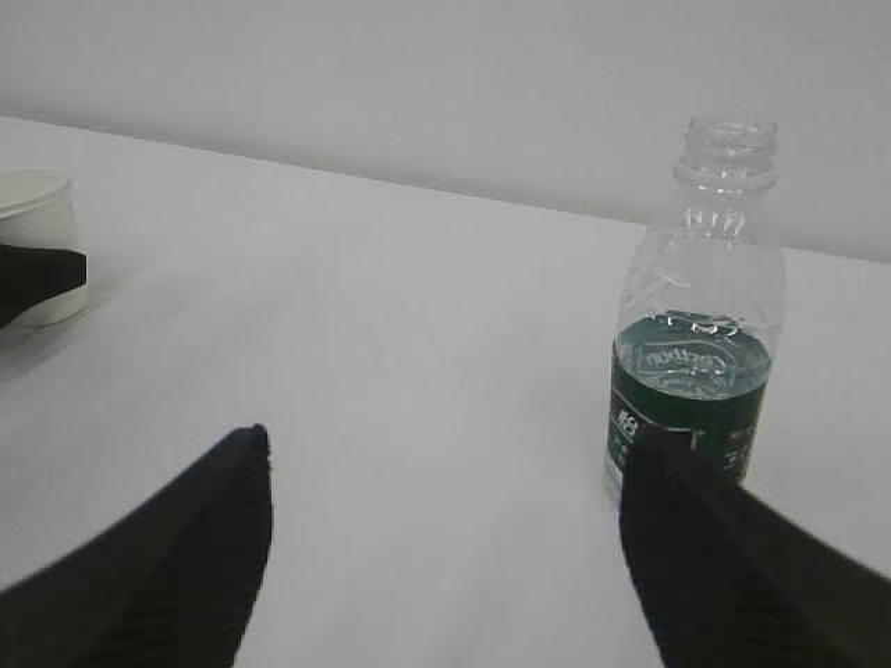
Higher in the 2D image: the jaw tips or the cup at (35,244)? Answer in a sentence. The cup at (35,244) is higher in the 2D image.
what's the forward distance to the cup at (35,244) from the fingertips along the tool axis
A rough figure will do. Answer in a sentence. Looking down the gripper's axis, the fingertips are behind the cup at (35,244) by 294 millimetres.
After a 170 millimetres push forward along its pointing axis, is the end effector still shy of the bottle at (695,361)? no
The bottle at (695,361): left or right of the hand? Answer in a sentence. To bring the tool in line with the bottle at (695,361), nudge it right.
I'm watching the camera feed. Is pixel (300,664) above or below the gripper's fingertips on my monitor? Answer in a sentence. Pixel (300,664) appears below the gripper's fingertips in the picture.
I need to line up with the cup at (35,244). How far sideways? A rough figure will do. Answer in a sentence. Centering the tool tip on the cup at (35,244) calls for a sideways translation of 235 millimetres left.
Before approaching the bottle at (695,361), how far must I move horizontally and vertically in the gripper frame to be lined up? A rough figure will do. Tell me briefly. Shift 92 millimetres right and 45 millimetres down.
